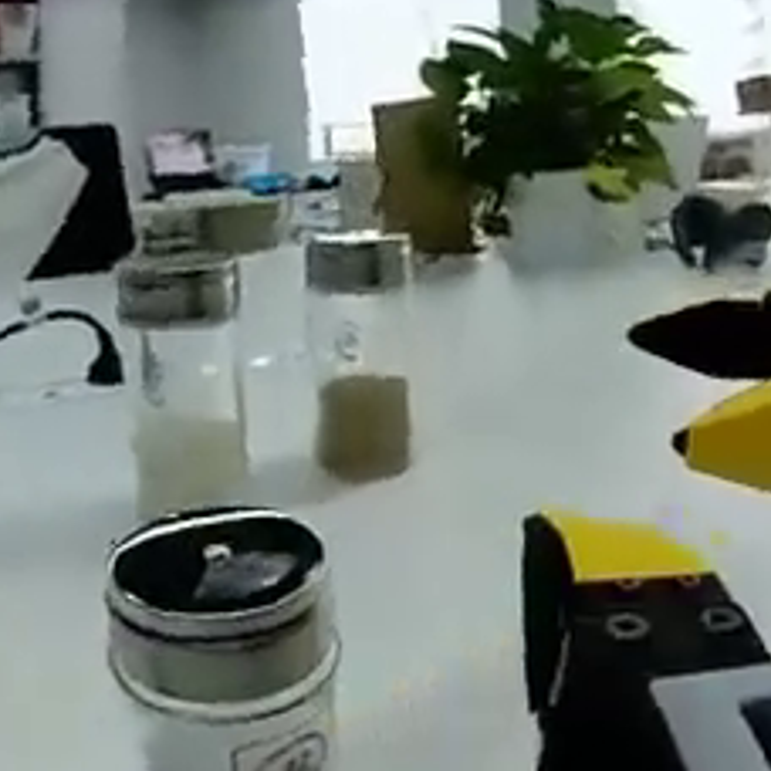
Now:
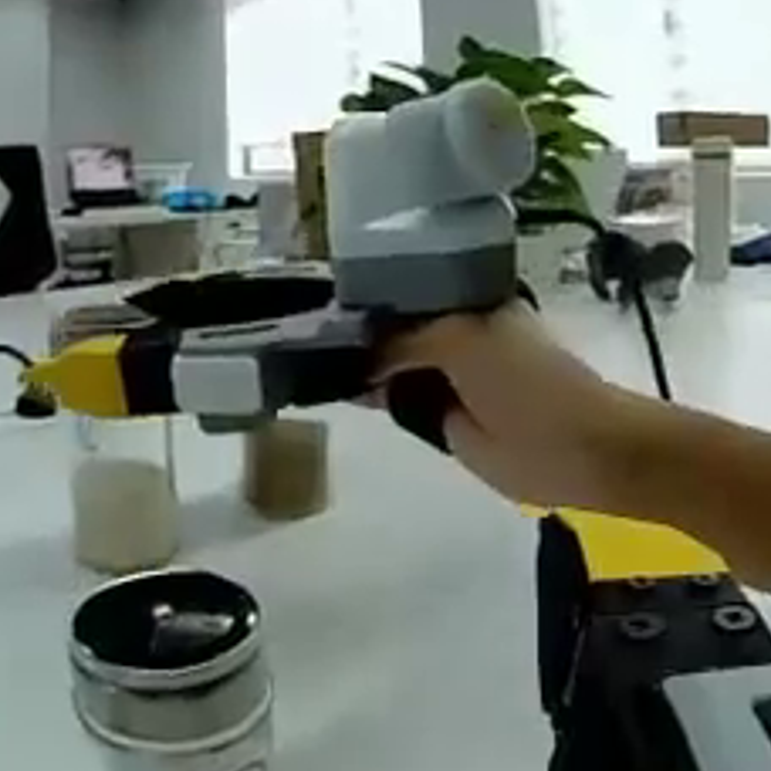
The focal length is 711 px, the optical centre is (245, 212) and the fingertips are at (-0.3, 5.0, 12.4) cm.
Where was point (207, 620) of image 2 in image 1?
[266, 561]
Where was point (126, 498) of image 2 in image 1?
[192, 453]
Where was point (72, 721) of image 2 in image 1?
[109, 683]
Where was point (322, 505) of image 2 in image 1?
[404, 465]
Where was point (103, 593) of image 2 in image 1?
[153, 537]
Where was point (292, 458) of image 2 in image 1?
[368, 412]
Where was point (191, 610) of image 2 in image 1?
[248, 550]
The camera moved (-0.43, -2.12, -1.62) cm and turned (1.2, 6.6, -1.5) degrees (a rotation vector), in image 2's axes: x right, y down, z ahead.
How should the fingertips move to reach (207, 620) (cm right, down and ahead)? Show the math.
In image 1: (266, 561)
Lens distortion: too large to triangulate
Depth by eye ~ 13.5 cm
Right of the camera ~ -0.8 cm
Down from the camera ~ 8.8 cm
From the fingertips = (right, down, depth) - fingertips = (-0.8, 8.8, 13.5) - (-0.3, 5.0, 12.4) = (-0.5, 3.8, 1.1) cm
Between the fingers? no
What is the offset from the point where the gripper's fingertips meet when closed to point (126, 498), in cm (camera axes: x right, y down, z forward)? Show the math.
In image 1: (192, 453)
Lens distortion: too large to triangulate
Depth by eye ~ 29.9 cm
Right of the camera ~ -5.3 cm
Down from the camera ~ 12.9 cm
From the fingertips = (right, down, depth) - fingertips = (-5.3, 12.9, 29.9) - (-0.3, 5.0, 12.4) = (-5.0, 7.9, 17.5) cm
Between the fingers? no
